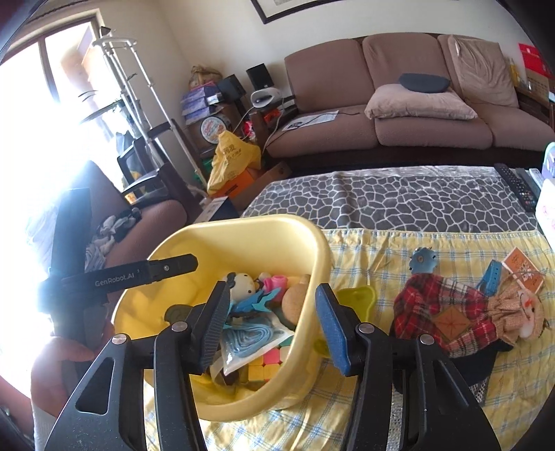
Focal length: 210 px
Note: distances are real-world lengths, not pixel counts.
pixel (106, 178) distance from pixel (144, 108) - 69.6cm.
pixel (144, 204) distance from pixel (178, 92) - 121.6cm.
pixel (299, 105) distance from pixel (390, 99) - 84.4cm.
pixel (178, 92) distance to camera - 152.6cm.
